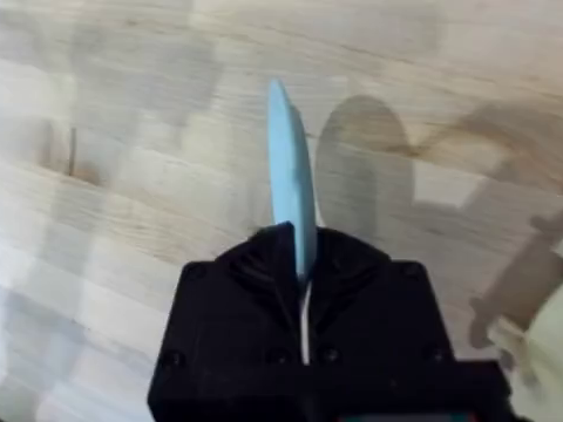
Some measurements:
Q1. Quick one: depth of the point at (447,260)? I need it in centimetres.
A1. 28.9 centimetres

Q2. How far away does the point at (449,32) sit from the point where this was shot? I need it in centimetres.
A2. 27.2 centimetres

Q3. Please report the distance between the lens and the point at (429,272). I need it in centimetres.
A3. 29.5 centimetres

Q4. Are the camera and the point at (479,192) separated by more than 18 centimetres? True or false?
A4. true

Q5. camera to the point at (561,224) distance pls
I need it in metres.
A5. 0.260 metres

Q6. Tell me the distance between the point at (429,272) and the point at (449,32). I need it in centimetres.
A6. 16.1 centimetres

